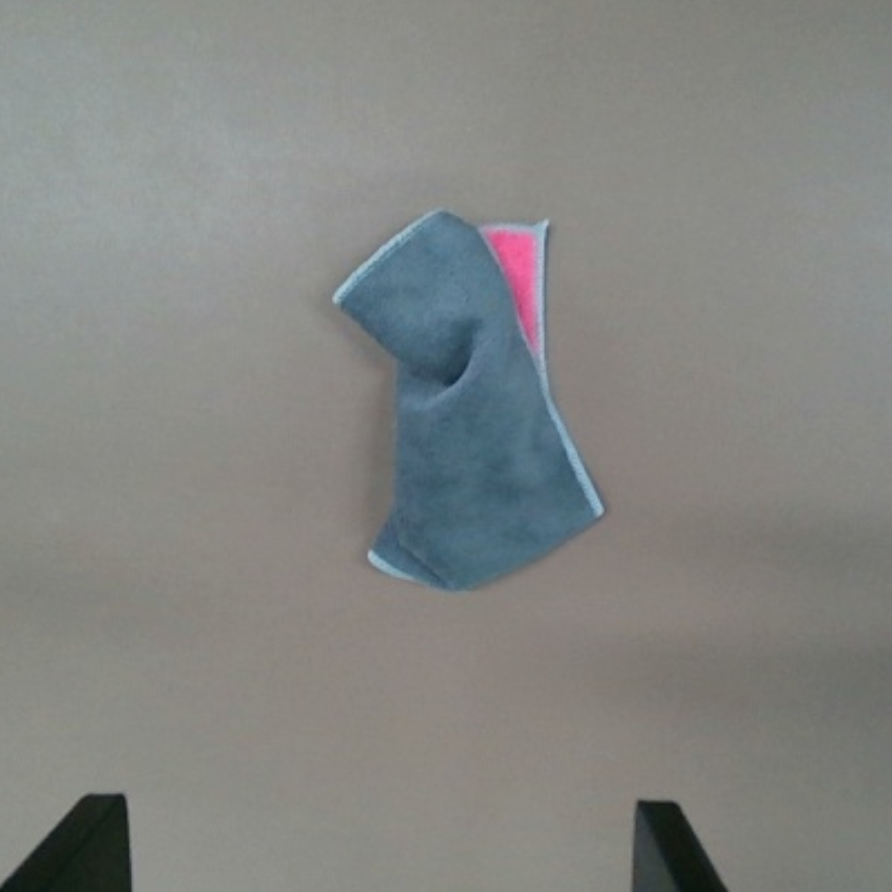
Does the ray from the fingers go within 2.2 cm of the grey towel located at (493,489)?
no
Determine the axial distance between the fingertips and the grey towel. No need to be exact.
approx. 36 cm
